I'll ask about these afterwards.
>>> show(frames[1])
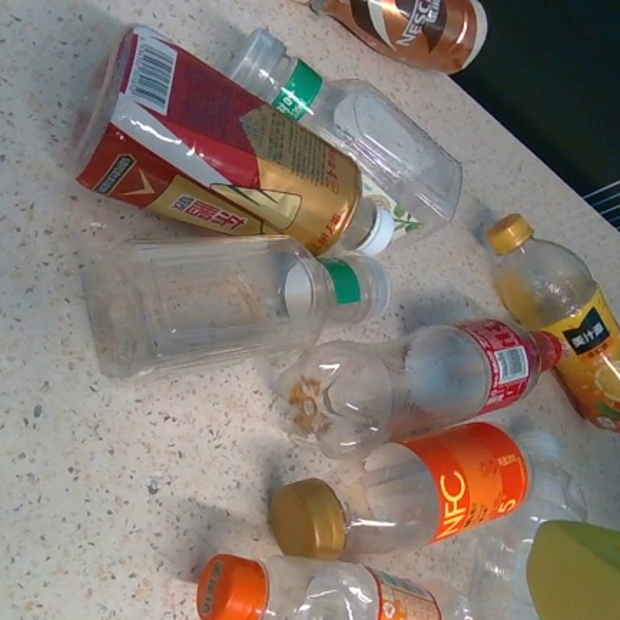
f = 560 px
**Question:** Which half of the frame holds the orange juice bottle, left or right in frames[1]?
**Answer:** right

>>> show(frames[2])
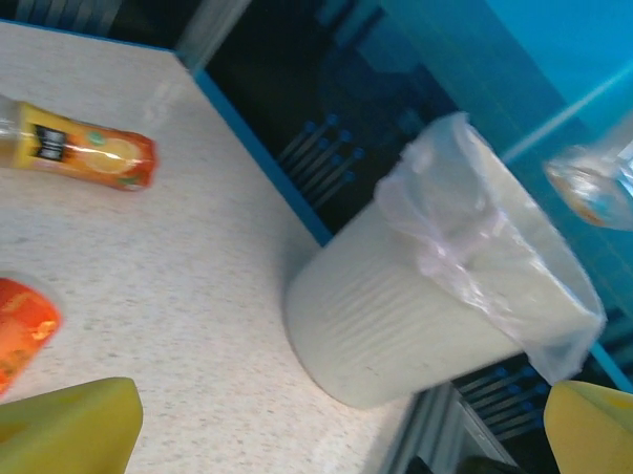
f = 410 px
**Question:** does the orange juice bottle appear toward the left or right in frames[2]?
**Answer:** left

